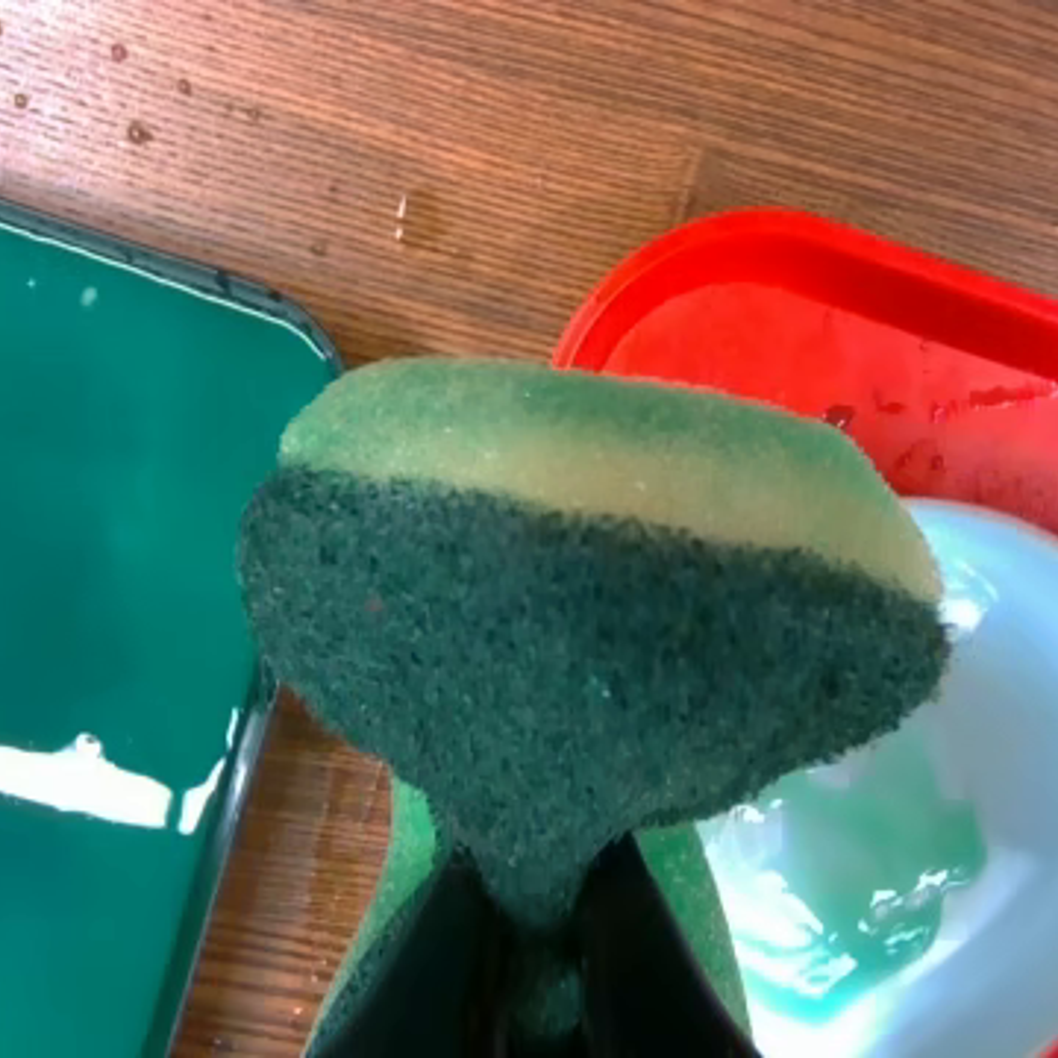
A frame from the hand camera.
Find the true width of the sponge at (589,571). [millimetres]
Just about 46 mm.
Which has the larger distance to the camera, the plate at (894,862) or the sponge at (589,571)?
The plate, by depth.
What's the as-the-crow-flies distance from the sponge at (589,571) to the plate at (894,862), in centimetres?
~23 cm
